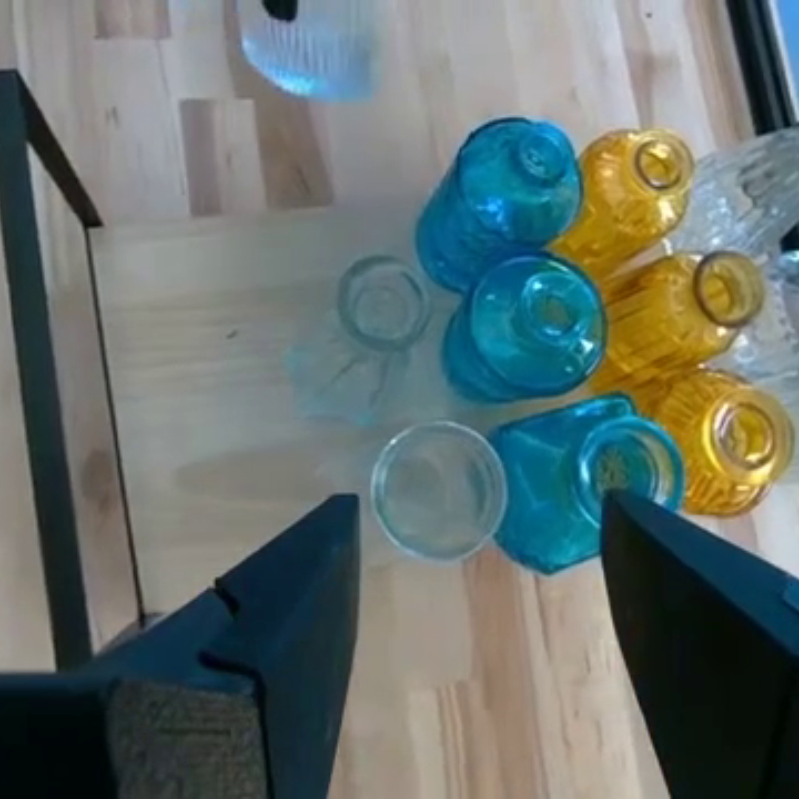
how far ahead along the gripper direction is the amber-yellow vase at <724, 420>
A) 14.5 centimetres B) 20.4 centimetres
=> B)
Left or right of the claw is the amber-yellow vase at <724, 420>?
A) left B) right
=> B)
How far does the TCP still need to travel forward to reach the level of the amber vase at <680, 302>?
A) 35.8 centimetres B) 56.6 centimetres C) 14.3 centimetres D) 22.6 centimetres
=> D)
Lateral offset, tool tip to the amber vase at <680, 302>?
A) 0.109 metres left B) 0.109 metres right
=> B)
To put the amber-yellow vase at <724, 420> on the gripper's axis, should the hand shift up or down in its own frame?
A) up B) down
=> B)
